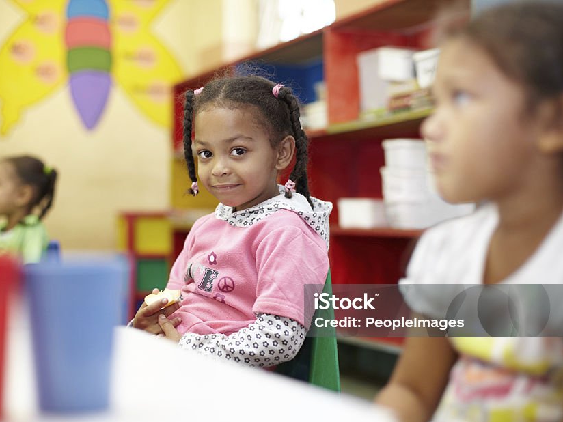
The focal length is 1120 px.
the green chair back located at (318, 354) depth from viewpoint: 1.91 m
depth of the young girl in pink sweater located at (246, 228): 2.05 m
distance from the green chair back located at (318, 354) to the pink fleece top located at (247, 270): 0.21 m
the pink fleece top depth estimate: 2.02 m
